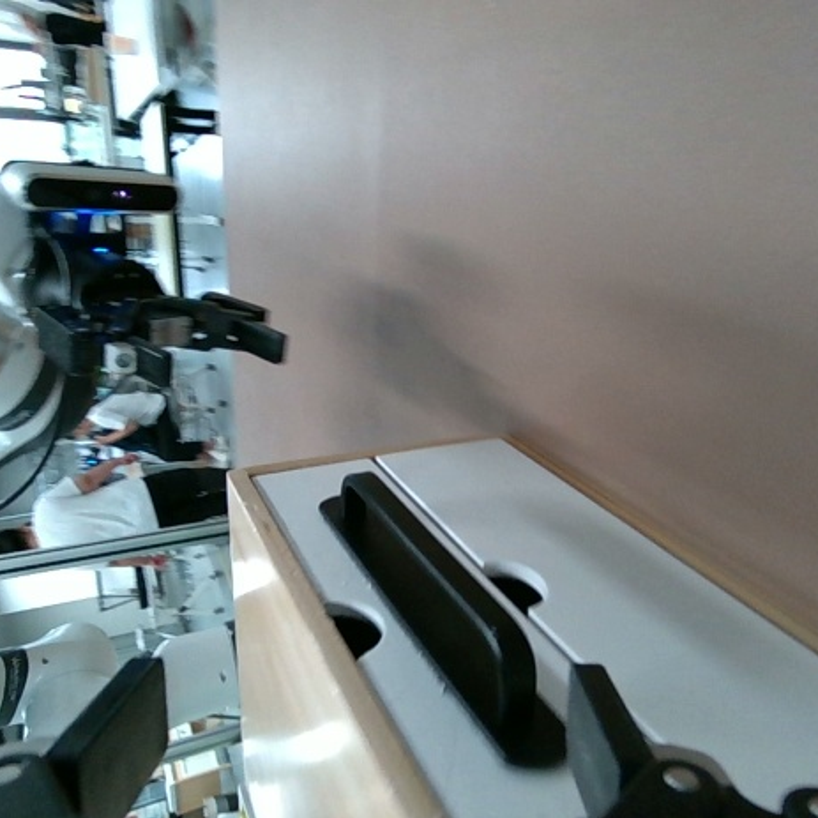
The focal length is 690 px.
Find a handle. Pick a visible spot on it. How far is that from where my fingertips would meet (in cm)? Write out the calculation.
Where the fingertips would meet: at (373, 675), depth ≈ 16.4 cm
Handle: at (431, 592), depth ≈ 29.0 cm
Forward = object depth − fingertip depth = 29.0 − 16.4 = 12.6 cm
Right of the fingertips ≈ 1.7 cm
Down from the fingertips ≈ 1.1 cm
Straight-line distance = √(forward² + right² + down²) = √(12.6² + 1.7² + 1.1²) = 12.8 cm
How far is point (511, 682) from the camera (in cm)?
23.5
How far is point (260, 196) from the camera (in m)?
1.04
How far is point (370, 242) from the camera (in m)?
0.69
